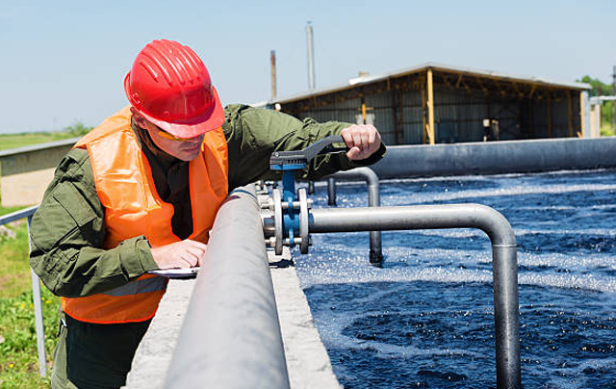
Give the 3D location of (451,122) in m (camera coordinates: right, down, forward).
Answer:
(6.30, -3.14, 28.75)

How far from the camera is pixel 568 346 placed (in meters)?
3.95

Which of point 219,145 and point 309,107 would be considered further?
point 309,107

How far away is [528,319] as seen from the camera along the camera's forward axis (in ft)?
14.6

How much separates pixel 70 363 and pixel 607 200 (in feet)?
34.3

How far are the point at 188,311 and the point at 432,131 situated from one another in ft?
75.3

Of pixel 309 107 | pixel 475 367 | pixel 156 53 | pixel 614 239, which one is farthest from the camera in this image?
pixel 309 107

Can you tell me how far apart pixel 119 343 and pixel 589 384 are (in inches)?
97.4

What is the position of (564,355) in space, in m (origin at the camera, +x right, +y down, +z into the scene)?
(1.48, 0.93, 3.80)

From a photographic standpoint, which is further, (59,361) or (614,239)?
(614,239)

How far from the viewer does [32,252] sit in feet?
6.28

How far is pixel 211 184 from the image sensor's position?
2207 mm

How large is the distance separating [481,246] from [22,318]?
492 cm

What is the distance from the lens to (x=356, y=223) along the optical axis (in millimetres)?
2406

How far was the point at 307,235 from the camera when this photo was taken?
7.38 feet

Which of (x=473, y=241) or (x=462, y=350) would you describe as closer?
(x=462, y=350)

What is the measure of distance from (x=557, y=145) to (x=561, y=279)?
10.6m

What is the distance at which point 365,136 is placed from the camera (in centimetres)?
223

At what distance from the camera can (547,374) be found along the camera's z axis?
138 inches

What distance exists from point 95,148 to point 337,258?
17.2ft

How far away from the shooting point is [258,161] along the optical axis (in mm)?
2525

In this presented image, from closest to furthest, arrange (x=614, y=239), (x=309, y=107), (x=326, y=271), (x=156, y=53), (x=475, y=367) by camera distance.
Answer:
1. (x=156, y=53)
2. (x=475, y=367)
3. (x=326, y=271)
4. (x=614, y=239)
5. (x=309, y=107)

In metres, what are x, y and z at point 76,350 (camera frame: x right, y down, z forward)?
(-0.78, 0.52, 2.21)
